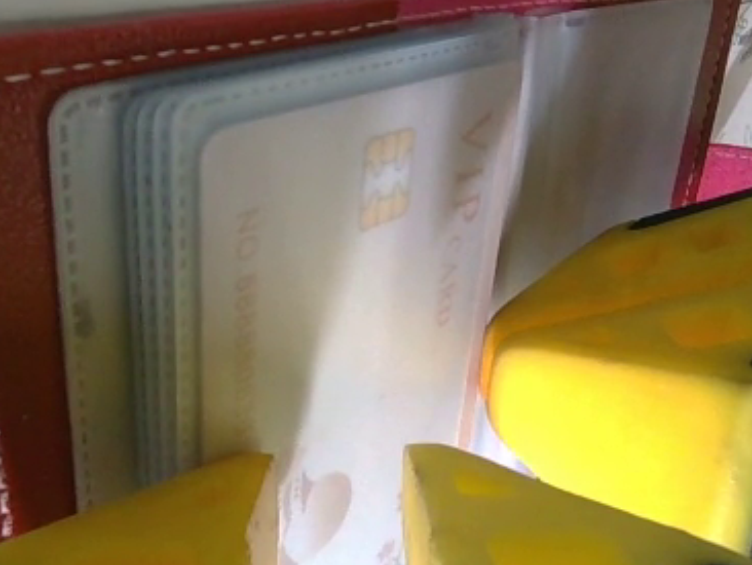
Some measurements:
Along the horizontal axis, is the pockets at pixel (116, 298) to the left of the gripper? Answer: yes
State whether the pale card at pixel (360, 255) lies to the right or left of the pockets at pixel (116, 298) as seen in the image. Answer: right
